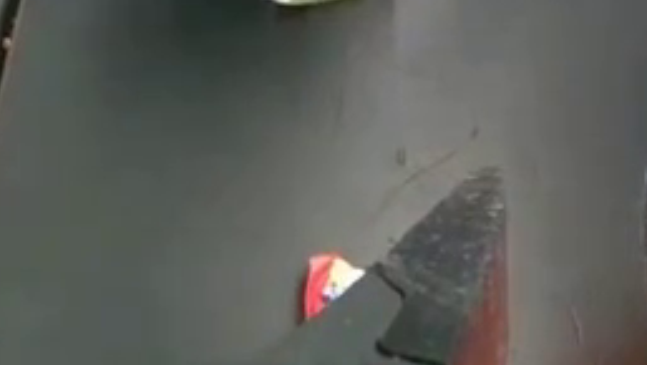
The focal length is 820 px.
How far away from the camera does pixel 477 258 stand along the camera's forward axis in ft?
0.251

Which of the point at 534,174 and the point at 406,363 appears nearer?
the point at 406,363

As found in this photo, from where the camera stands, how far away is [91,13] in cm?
36.1

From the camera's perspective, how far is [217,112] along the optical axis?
0.353m

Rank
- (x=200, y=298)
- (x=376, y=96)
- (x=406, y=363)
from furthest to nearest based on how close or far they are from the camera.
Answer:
(x=376, y=96)
(x=200, y=298)
(x=406, y=363)

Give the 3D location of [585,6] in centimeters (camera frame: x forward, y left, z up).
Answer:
(39.5, -13.2, 8.8)

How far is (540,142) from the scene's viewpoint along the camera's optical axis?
0.367m

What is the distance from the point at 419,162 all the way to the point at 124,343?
13.1 centimetres

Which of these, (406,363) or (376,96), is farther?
(376,96)

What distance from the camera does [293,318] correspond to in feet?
1.083

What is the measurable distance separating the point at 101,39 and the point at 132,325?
0.117 metres

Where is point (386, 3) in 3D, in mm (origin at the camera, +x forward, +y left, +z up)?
(380, -29, 83)

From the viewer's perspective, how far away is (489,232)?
0.082 m

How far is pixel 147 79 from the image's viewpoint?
0.355 metres

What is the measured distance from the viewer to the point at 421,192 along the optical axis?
352 millimetres

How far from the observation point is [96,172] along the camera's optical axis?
0.340m

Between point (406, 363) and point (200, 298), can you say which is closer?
point (406, 363)

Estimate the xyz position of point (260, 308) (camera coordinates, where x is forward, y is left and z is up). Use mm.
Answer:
(330, 22, -46)

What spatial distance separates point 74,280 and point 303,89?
0.372 feet

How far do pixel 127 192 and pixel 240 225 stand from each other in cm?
4.4

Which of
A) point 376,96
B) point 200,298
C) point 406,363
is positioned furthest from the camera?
point 376,96

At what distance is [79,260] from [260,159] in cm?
7.4

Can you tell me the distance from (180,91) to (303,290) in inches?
3.79
